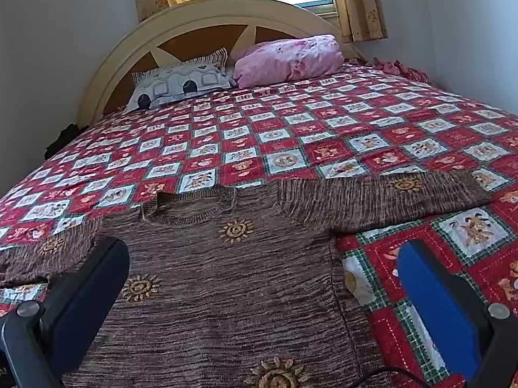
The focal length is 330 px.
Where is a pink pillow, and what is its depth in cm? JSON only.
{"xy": [269, 63], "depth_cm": 154.3}
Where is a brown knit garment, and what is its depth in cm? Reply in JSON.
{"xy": [233, 331], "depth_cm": 31.1}
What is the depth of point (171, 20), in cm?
168.1
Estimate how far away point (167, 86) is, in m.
1.582
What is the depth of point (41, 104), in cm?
176.3
